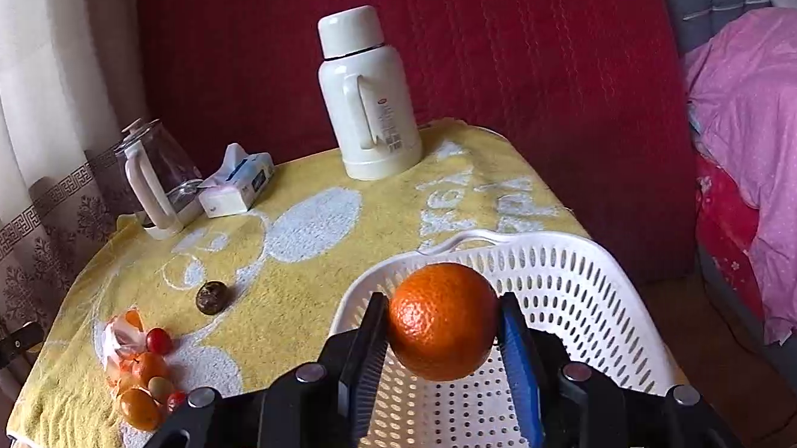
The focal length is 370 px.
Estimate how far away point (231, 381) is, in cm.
25.6
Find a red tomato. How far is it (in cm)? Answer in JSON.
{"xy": [159, 342], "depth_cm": 28.3}
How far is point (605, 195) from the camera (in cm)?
104.3
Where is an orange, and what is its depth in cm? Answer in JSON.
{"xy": [442, 315], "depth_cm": 10.6}
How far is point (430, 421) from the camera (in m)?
0.207
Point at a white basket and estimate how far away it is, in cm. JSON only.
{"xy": [445, 444], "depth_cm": 19.0}
